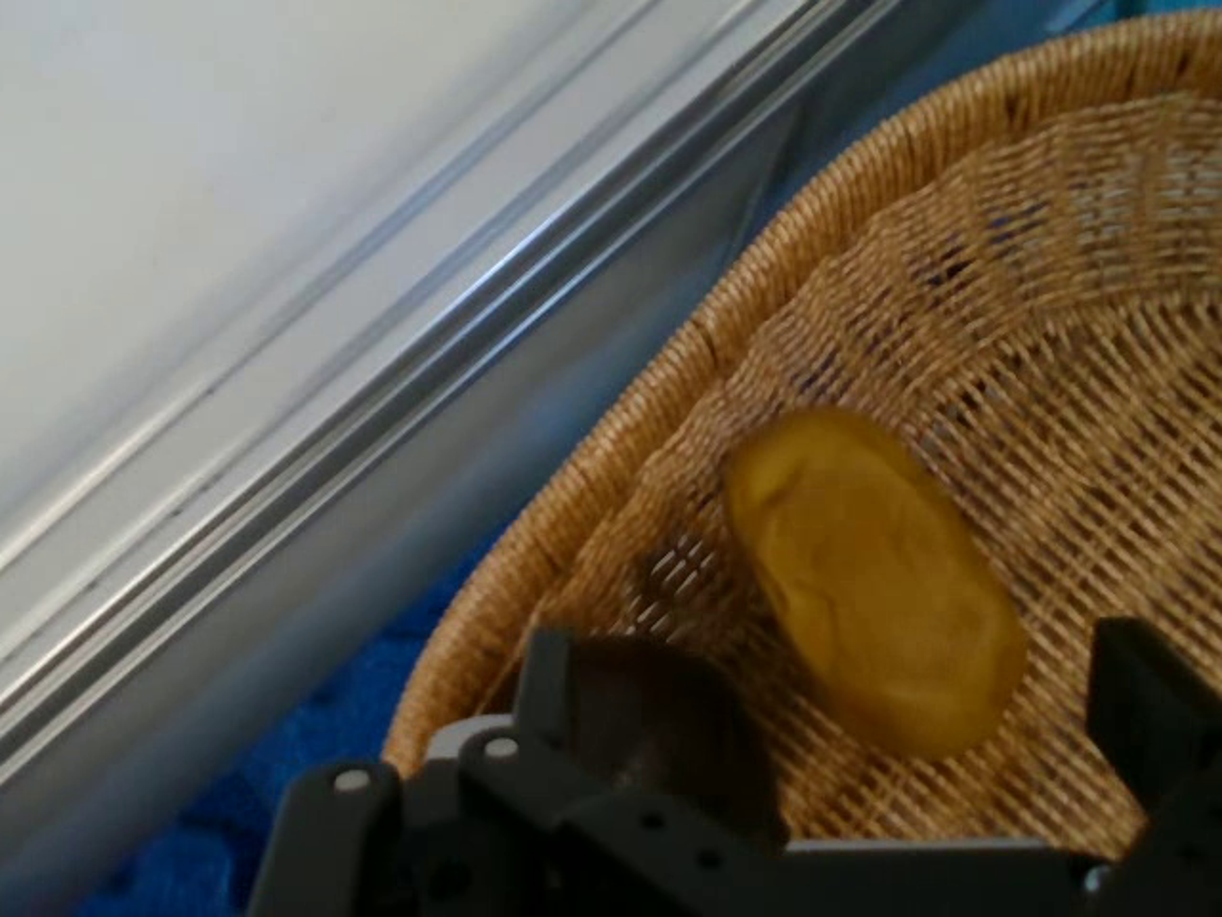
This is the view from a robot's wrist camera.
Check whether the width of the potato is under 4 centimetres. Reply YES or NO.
NO
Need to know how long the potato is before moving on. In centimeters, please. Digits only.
9.0
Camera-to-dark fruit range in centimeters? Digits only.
26.2
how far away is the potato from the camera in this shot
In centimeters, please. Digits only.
27.0
